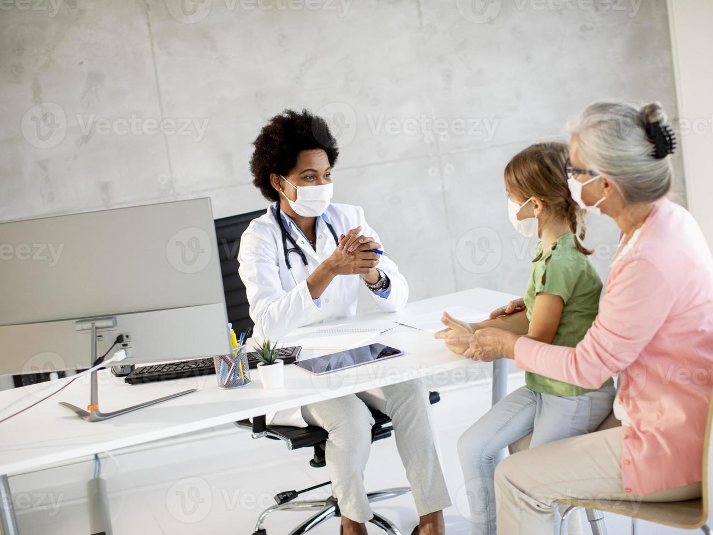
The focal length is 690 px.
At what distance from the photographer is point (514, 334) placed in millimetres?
1819

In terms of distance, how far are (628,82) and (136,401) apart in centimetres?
338

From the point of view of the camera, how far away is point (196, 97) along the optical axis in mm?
3660

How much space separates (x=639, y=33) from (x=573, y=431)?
304 cm

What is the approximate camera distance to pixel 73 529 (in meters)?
3.09

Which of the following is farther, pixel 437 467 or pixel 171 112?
pixel 171 112

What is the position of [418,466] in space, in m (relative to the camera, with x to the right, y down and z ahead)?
(0.20, 0.64, 2.21)

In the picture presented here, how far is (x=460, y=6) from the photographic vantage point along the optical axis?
3.84 metres

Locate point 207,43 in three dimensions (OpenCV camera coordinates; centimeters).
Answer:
(-79, -118, 364)

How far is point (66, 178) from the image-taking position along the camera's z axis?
11.9 ft

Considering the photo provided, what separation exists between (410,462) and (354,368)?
0.51 meters

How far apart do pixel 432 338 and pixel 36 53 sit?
268cm

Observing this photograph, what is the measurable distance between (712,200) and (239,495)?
3.00m

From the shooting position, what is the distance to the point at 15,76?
11.6 feet

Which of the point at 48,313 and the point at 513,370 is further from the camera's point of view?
the point at 513,370

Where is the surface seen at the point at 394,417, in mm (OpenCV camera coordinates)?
(125, 497, 2269)

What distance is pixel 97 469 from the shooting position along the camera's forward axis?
12.3ft

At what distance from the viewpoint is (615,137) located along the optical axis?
5.08 feet

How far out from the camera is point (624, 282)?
1.50 meters

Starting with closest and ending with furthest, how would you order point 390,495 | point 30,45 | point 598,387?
point 598,387 → point 390,495 → point 30,45

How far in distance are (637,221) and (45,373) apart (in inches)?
100

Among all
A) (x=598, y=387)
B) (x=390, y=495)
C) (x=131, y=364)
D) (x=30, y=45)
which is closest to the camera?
(x=598, y=387)
